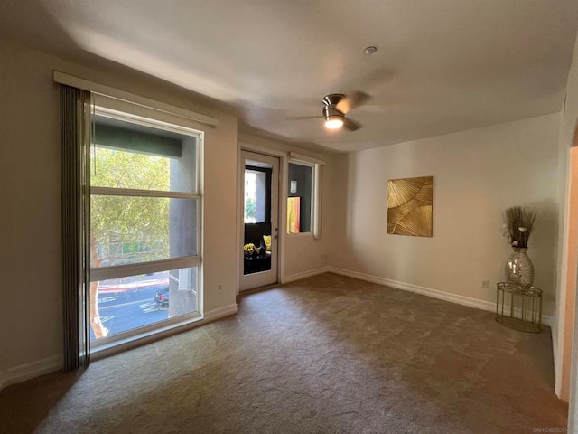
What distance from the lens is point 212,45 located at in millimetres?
1831

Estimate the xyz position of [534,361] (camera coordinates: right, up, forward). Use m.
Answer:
(2.21, -1.30, 2.31)

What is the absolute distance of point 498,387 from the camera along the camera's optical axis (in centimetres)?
197

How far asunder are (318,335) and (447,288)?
93.6 inches

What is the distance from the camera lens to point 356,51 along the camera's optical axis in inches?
73.4

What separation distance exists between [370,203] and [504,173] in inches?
78.1

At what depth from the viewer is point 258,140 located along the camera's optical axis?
4113 millimetres

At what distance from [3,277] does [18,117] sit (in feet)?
3.94

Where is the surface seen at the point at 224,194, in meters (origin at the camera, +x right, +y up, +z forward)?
(-0.80, 0.28, 3.19)

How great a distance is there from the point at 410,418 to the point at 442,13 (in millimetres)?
2505

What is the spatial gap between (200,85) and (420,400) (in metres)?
3.18

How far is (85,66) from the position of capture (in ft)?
7.10

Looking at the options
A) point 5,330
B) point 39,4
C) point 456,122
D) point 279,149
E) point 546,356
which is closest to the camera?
point 39,4

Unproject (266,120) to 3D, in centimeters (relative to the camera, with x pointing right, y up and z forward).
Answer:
(-29, 126, 336)

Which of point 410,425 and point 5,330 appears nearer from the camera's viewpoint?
point 410,425

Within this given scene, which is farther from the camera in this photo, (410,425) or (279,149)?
(279,149)

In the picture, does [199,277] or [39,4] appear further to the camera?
[199,277]

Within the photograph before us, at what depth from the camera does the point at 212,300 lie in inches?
123

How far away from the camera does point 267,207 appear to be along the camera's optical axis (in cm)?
445

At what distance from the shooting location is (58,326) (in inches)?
83.3

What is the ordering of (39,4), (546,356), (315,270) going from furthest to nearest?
(315,270) → (546,356) → (39,4)

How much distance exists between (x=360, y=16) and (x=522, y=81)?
1789 millimetres

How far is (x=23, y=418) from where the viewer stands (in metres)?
1.62
